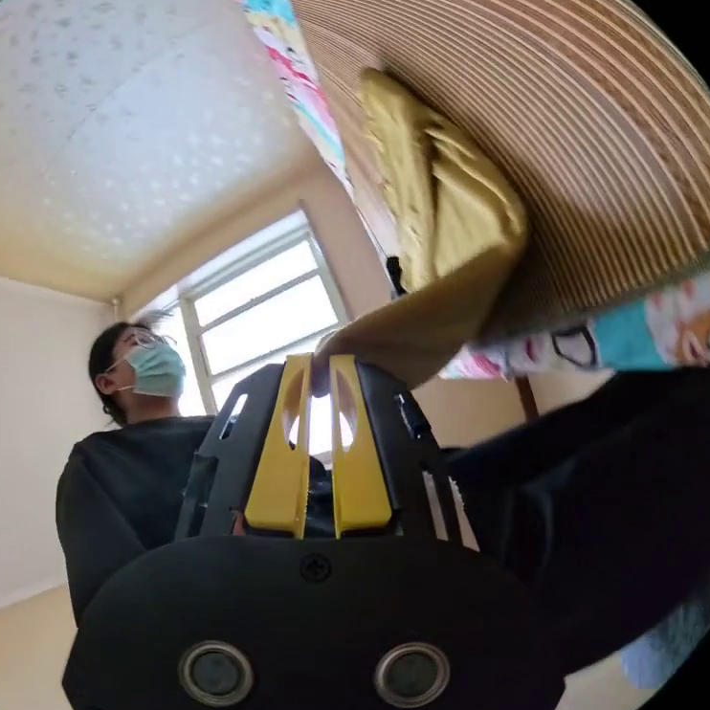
the depth at the point at (224, 446)?
71 millimeters
Camera distance of the point at (237, 478)?
63 millimeters
I'm wondering how far the point at (237, 478) is from the point at (387, 484).
41 millimeters
For my depth test, please say which of the point at (340, 557) and the point at (387, 484) is the farther object.
the point at (387, 484)
